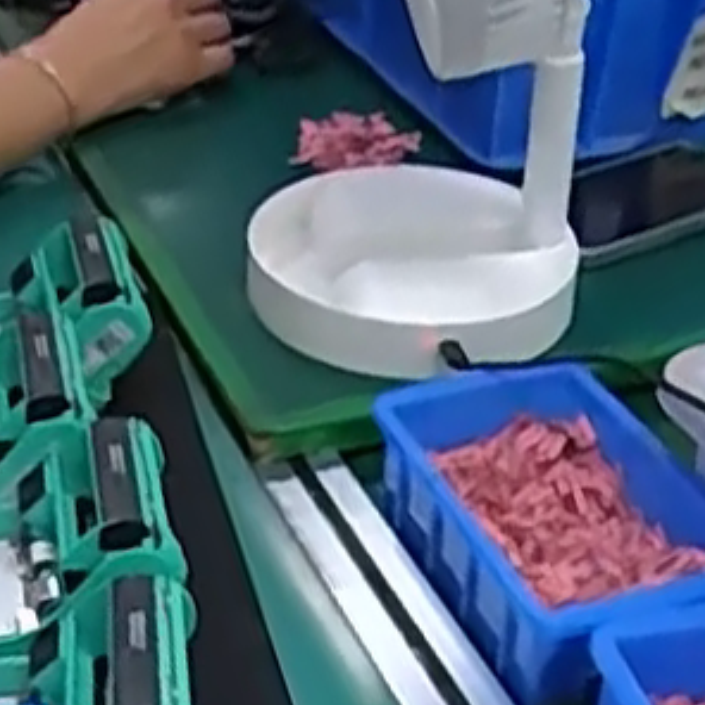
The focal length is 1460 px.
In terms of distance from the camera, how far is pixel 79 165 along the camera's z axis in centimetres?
82.8

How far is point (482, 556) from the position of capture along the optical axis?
1.765 feet

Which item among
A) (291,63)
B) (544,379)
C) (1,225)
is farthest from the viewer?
(291,63)

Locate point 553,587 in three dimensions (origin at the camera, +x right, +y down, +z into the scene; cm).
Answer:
(7.2, 8.4, 52.6)

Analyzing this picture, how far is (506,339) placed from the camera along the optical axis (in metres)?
0.660

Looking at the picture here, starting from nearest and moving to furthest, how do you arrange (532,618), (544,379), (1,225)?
(532,618) → (544,379) → (1,225)

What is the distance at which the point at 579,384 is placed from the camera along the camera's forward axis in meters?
0.582

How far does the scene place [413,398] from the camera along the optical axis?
0.610m

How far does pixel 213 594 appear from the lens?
52.9cm

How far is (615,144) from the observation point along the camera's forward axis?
2.687ft

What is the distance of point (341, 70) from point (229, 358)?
0.307 metres

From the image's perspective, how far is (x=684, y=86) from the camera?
81.4 centimetres

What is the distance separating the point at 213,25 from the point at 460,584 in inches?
17.62

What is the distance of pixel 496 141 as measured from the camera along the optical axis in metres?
0.782

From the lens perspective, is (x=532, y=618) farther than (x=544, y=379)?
No

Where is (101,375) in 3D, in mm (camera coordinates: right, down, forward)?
(-106, 10, 611)

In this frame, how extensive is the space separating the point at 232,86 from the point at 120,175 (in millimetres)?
105

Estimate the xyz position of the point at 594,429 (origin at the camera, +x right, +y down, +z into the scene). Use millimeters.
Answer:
(97, 31, 597)

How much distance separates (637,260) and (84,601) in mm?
394

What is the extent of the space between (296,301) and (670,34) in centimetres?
26.2

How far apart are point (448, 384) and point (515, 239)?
0.370 feet
